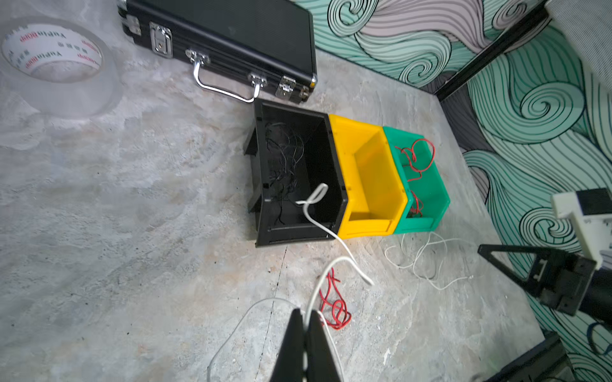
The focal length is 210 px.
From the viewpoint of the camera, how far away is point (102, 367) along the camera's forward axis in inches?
7.69

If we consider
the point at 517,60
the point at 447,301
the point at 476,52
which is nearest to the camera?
the point at 447,301

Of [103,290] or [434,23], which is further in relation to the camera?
[434,23]

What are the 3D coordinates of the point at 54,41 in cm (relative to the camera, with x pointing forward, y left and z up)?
(24.8, 28.6, 16.9)

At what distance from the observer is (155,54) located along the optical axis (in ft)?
1.105

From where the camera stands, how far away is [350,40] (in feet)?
1.931

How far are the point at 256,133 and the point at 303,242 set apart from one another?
0.538 ft

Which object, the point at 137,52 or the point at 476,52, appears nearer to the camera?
the point at 137,52

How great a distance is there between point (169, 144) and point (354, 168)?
12.63 inches

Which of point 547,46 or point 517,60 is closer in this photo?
point 547,46

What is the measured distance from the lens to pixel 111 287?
0.715 feet

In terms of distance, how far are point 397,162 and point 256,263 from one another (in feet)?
0.907

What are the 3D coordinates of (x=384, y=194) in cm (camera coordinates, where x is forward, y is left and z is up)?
(38.0, -14.6, 0.3)

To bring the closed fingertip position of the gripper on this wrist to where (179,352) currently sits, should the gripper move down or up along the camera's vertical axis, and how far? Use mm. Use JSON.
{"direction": "down", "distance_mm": 100}

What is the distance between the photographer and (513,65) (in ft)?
2.065

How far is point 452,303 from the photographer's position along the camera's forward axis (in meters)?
0.419

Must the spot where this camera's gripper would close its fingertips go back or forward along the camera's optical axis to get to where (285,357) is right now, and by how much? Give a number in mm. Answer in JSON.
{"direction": "back", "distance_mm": 28}

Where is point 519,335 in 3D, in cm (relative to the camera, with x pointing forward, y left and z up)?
(47.2, -48.2, -28.5)

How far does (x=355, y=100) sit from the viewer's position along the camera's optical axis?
0.534 metres

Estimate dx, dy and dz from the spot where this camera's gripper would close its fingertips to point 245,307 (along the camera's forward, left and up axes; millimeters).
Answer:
(169, 68, -76)

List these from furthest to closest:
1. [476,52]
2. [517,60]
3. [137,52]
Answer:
[476,52] → [517,60] → [137,52]

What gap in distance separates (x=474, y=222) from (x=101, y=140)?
773mm

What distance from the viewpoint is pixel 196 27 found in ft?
1.011

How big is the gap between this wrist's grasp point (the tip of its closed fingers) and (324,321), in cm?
23.0

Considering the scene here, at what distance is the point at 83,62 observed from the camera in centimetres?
27.7

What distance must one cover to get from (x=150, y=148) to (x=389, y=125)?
52.2 centimetres

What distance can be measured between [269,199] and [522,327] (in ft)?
2.149
